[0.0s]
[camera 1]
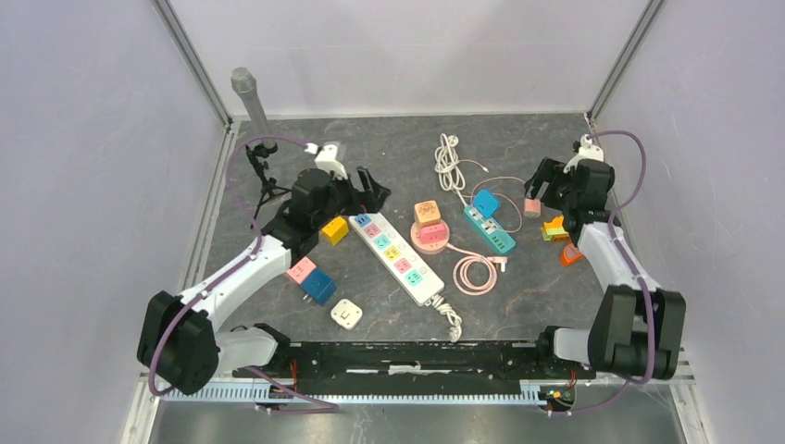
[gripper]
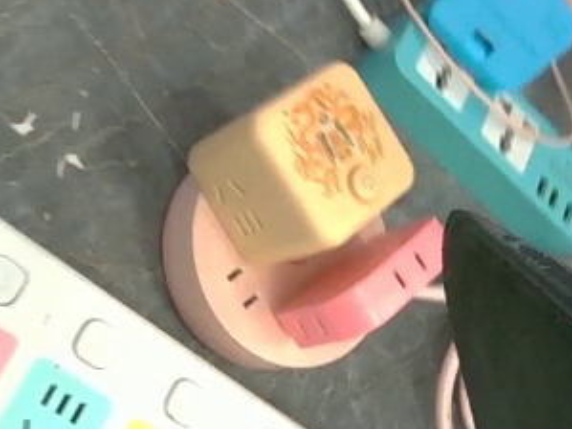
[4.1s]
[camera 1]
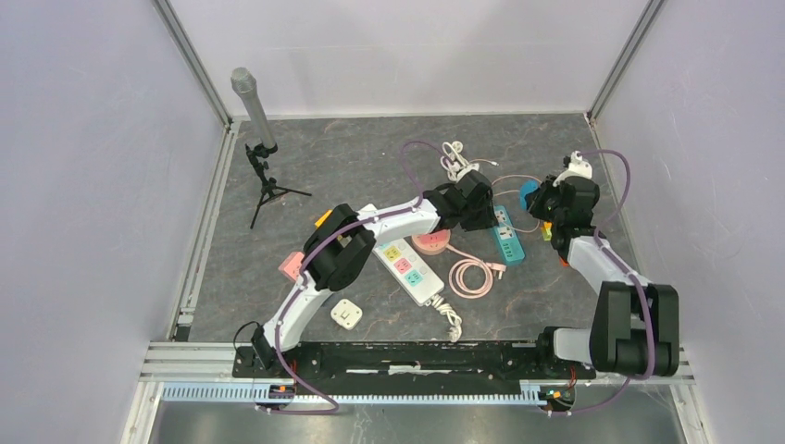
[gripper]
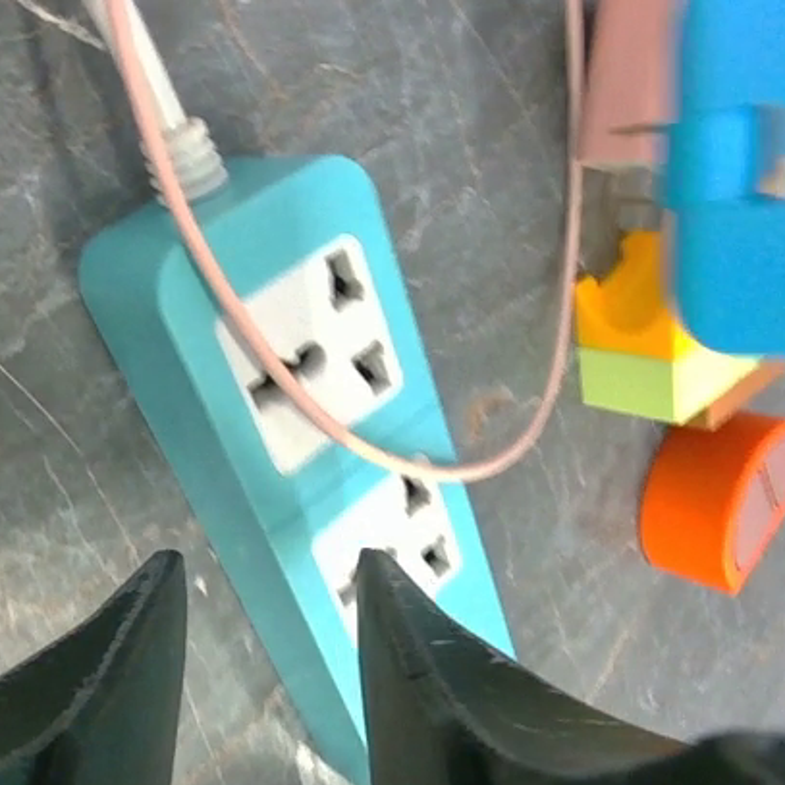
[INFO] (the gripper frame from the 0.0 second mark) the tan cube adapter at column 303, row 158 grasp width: 74 millimetres.
